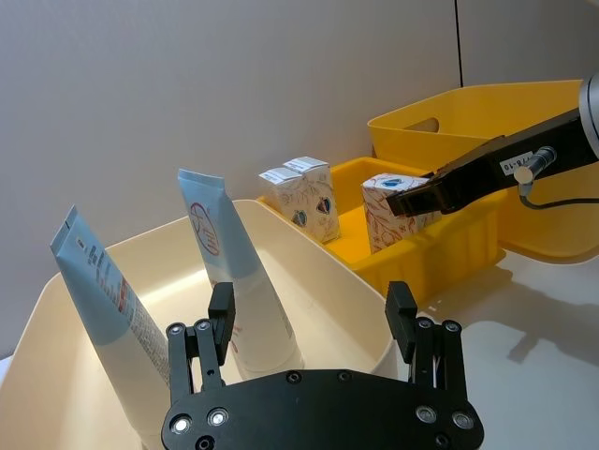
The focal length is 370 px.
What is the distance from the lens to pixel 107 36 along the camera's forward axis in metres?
0.38

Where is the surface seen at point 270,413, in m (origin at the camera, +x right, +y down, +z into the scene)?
(-0.008, 0.056, 0.110)

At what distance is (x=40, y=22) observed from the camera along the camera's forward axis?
0.35 m

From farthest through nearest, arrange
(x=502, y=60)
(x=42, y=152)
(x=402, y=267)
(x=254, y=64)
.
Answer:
1. (x=502, y=60)
2. (x=254, y=64)
3. (x=42, y=152)
4. (x=402, y=267)

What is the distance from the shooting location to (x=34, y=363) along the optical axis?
0.30 meters

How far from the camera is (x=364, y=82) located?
0.51 meters

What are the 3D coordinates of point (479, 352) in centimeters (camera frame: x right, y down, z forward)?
(13.6, 9.4, 27.5)

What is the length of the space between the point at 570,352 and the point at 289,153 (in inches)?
14.41

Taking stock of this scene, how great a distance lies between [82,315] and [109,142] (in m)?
0.27

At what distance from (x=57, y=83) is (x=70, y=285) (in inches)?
11.35

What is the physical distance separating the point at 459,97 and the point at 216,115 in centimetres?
37.4

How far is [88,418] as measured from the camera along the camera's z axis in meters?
0.30

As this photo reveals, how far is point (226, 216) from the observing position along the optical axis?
0.701 feet

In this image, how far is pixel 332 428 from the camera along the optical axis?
10.6cm

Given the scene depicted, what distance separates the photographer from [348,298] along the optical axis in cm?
27.9

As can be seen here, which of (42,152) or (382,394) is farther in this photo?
(42,152)

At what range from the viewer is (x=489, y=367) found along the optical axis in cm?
26.1

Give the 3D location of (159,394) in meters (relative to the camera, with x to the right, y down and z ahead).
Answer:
(-0.088, 0.106, 0.232)

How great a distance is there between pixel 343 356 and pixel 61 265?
211mm

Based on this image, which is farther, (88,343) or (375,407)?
(88,343)

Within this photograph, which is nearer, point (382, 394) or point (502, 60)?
point (382, 394)

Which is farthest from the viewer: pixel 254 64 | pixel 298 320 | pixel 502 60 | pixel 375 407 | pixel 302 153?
pixel 502 60

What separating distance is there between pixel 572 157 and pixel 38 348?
1.362 feet
